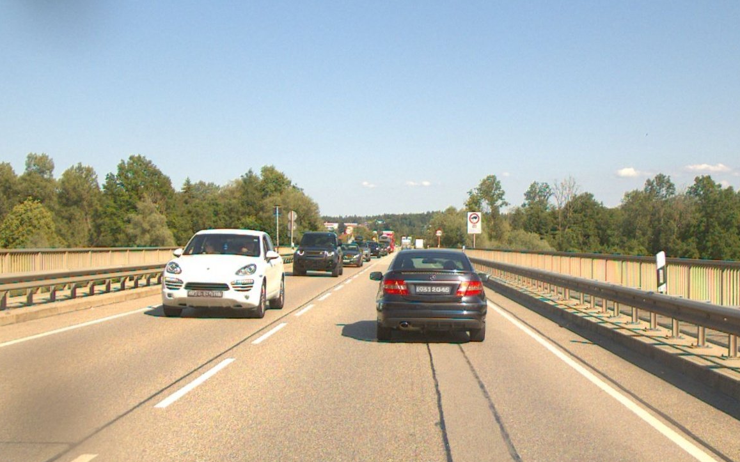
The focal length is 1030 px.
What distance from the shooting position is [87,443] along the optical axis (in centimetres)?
767

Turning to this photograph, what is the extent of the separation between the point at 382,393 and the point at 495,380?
155 centimetres

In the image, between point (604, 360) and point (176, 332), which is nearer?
point (604, 360)

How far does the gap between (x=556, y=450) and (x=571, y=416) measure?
1446 mm

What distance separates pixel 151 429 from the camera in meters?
8.18

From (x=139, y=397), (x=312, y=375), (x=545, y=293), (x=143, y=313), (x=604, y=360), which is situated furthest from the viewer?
(x=545, y=293)

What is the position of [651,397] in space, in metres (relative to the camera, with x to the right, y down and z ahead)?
(2.75, 1.55, 9.96)

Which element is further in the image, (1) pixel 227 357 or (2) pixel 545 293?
(2) pixel 545 293

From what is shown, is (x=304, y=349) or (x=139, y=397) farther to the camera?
(x=304, y=349)

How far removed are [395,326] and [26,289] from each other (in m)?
8.75

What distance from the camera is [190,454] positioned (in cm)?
723

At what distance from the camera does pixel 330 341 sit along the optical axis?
49.9 ft

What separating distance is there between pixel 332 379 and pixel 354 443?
3.57 m

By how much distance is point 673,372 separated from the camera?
470 inches

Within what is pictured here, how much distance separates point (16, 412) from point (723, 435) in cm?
590

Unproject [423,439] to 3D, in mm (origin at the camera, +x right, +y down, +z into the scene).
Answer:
(409, 1509, 7798)

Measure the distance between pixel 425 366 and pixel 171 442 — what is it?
16.5 ft

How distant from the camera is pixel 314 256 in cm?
4520

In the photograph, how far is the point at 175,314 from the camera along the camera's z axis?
2011 centimetres

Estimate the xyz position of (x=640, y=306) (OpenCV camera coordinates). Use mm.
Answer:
(4666, 1240, 17580)

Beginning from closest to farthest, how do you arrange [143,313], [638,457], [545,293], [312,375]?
[638,457] < [312,375] < [143,313] < [545,293]

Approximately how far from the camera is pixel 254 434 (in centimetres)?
797

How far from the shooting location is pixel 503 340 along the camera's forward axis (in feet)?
51.4
